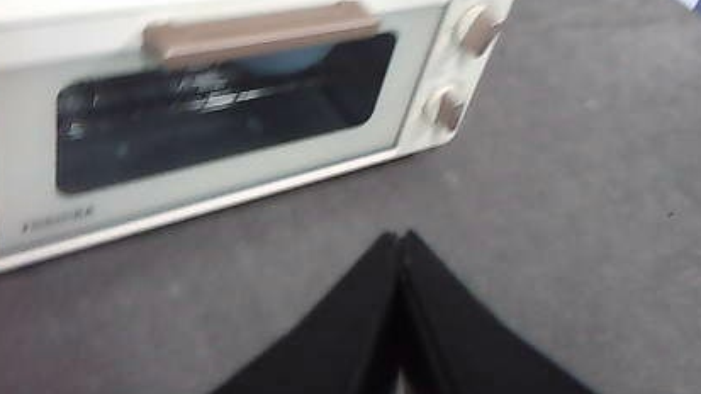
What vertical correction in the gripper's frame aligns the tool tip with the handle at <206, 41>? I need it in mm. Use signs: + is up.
-38

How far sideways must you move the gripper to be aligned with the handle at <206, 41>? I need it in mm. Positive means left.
+99

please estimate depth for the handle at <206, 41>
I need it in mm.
395

